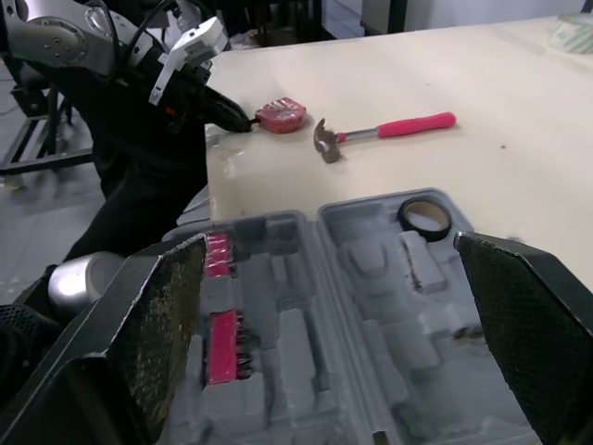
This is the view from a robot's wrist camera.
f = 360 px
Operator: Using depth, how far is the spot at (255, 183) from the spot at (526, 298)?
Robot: 33.0 centimetres
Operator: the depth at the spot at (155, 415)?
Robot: 6.6 centimetres
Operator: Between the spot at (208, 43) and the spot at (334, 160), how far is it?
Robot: 18.3 centimetres
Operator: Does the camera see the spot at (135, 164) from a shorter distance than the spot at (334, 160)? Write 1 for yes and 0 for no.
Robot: 0
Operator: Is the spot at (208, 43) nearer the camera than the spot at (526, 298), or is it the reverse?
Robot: the spot at (526, 298)
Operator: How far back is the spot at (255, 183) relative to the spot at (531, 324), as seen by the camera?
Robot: 31.4 centimetres
